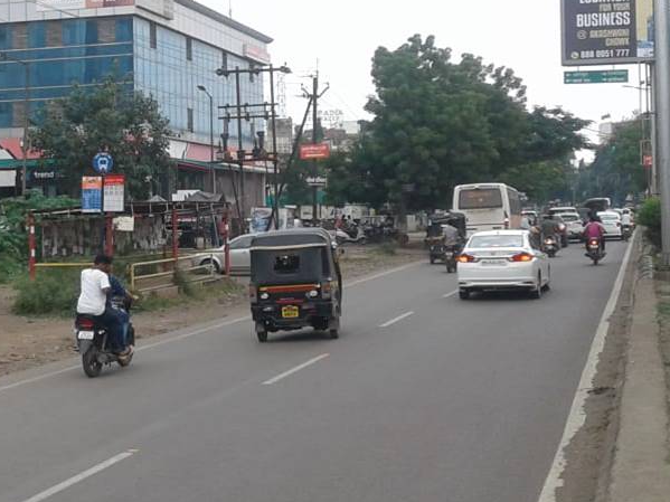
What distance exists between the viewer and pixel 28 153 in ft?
188

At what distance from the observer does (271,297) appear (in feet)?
61.4

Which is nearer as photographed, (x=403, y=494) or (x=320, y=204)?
(x=403, y=494)

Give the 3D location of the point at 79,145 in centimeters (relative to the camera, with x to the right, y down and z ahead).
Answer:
(-1079, -445, 4941)

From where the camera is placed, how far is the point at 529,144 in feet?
222

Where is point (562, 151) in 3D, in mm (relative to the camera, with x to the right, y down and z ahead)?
(12857, -5718, 69376)

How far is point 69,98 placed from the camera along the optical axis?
5117cm

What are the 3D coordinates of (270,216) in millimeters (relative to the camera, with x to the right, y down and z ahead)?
(-3081, -1643, 56198)

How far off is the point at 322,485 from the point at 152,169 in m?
44.3

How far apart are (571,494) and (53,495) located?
11.5 ft

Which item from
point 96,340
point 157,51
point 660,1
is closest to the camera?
point 96,340

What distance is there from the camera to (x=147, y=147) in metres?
51.0

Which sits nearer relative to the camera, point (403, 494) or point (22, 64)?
point (403, 494)

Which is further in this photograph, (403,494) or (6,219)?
(6,219)

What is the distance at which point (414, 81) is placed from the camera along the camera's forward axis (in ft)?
187

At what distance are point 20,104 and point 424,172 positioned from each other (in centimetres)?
2439

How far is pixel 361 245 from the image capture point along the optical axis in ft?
213

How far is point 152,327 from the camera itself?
22.5 m

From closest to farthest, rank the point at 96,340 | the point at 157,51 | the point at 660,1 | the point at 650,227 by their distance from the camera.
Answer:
the point at 96,340 → the point at 660,1 → the point at 650,227 → the point at 157,51

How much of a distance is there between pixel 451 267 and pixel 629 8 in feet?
33.0

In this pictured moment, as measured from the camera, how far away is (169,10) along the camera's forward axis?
68.1 metres

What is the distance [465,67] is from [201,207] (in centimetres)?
1782

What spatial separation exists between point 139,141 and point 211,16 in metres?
28.0
